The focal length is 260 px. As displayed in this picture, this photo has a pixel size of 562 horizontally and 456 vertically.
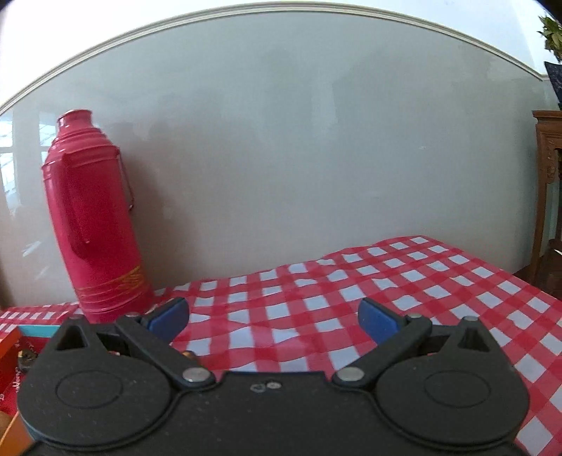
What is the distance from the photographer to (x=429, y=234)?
54.6 cm

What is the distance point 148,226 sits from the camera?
0.47 m

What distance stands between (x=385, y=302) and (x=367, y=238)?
22.7cm

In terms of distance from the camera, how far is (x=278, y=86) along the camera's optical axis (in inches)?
17.00

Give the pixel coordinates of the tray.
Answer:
[11, 342]

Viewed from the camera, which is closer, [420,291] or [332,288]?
[420,291]

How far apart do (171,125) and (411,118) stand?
1.625 feet

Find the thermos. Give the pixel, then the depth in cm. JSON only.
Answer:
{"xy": [93, 218], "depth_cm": 31.1}

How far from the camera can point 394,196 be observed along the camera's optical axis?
1.683 feet

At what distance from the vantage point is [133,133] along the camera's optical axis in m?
0.42

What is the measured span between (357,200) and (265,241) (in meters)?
0.20

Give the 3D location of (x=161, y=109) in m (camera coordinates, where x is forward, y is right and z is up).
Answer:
(0.415, -0.212, 0.241)

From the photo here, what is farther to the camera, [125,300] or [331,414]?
[125,300]

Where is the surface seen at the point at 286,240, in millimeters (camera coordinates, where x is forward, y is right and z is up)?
(506, 24, -4)

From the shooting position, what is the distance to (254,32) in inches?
15.56

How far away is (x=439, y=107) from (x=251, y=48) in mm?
446

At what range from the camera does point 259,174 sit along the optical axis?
0.47 meters

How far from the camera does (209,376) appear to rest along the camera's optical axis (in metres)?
0.06

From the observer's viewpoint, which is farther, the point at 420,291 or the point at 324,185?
the point at 324,185
